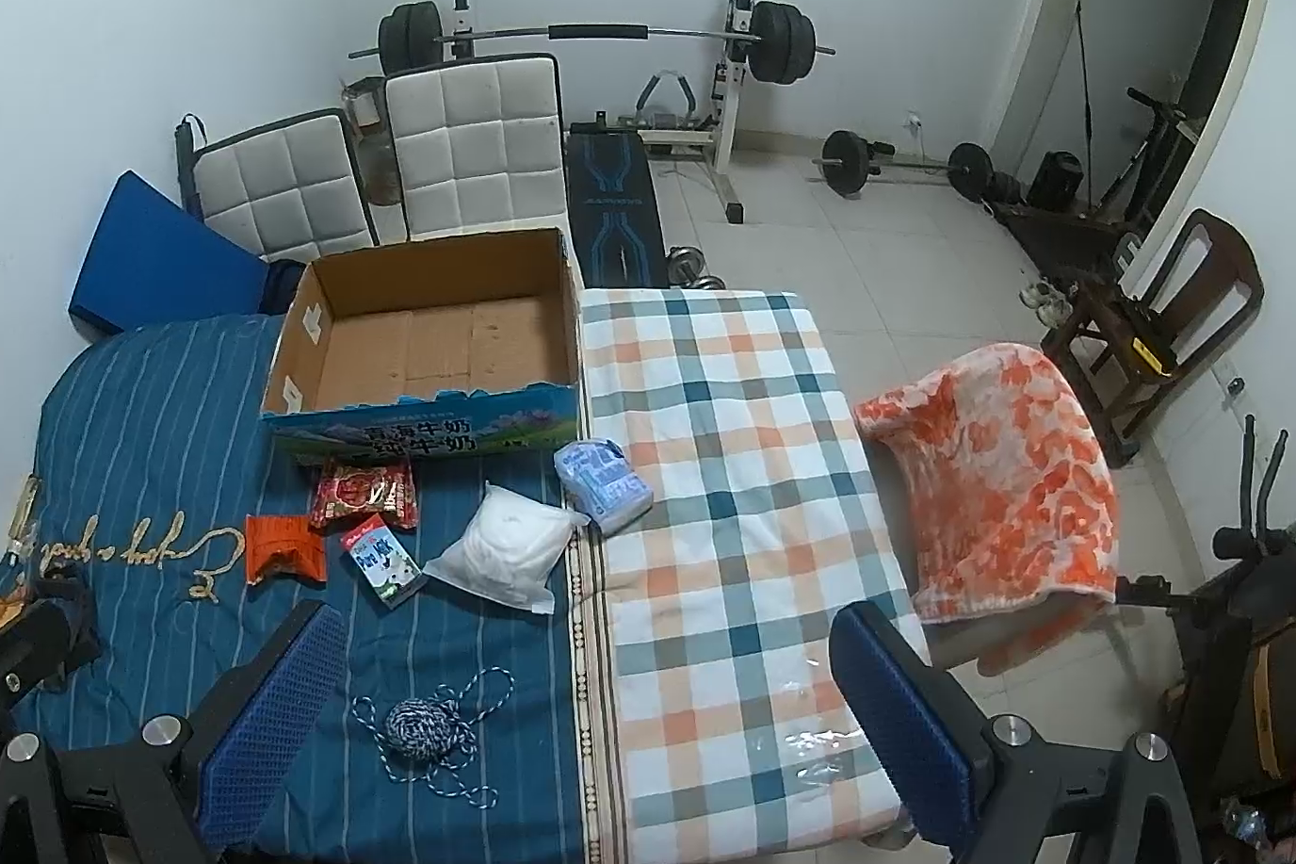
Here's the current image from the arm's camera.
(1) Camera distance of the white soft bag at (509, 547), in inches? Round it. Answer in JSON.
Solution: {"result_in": 20}
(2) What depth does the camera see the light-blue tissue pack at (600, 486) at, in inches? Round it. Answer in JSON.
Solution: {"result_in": 22}
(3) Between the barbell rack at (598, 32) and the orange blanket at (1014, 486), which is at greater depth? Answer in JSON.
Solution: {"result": "barbell rack"}
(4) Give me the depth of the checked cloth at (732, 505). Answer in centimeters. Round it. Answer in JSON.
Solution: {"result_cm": 58}
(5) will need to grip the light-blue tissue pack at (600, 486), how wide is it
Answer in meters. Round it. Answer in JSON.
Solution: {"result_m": 0.07}
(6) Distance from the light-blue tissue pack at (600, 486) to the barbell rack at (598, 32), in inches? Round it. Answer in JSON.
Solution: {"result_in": 67}
